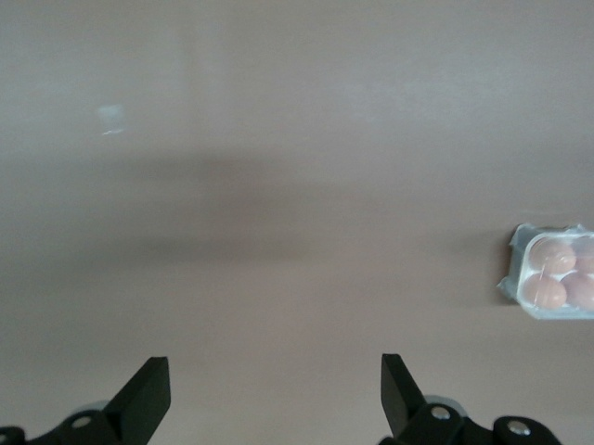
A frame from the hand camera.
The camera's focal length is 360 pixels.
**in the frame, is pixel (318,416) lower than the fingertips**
Yes.

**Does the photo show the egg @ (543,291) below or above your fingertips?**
The egg @ (543,291) appears above the fingertips in the photo.

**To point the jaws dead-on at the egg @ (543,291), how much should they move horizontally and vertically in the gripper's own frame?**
You'd move 296 mm to the right and 36 mm down.

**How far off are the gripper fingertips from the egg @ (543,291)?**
About 391 mm from the egg @ (543,291).

